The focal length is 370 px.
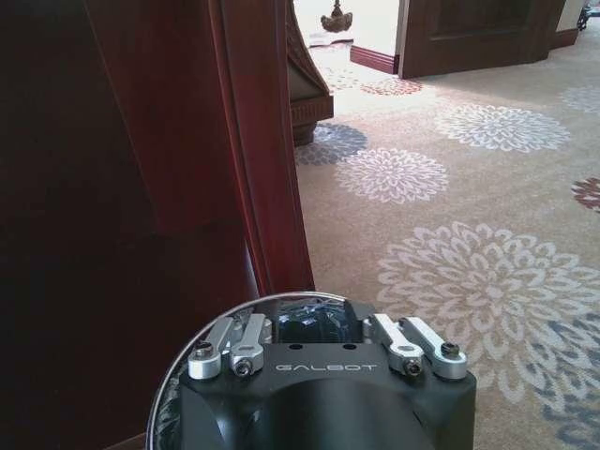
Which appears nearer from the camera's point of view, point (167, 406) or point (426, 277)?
point (167, 406)

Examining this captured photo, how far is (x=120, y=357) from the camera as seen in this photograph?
1.795ft

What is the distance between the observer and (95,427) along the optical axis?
0.462 meters

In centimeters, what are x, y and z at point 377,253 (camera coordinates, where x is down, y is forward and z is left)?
(5.7, 79.7, -17.6)

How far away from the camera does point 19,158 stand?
1.980ft

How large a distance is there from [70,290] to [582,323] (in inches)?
35.74

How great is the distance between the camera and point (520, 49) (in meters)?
1.864

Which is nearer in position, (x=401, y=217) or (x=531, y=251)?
(x=531, y=251)

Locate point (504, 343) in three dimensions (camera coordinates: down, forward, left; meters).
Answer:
(0.192, 0.599, -0.344)

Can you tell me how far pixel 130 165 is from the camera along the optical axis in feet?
2.259

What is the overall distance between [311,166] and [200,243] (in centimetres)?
50.5

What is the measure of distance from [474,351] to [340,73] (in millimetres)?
1767

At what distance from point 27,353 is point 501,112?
160.9 centimetres

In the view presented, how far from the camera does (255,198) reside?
40.8 centimetres

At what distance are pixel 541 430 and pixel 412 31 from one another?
5.619 ft

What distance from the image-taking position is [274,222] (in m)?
0.428

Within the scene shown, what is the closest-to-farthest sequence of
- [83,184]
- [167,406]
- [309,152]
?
[167,406], [83,184], [309,152]

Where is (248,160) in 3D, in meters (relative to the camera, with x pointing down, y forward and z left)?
(-0.070, 0.386, 0.050)

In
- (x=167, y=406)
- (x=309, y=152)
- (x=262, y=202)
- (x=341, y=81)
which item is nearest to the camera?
(x=167, y=406)

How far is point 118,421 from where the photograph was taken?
467mm

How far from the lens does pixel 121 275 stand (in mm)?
697

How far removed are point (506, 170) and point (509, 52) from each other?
1.198 metres

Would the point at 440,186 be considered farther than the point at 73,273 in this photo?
Yes
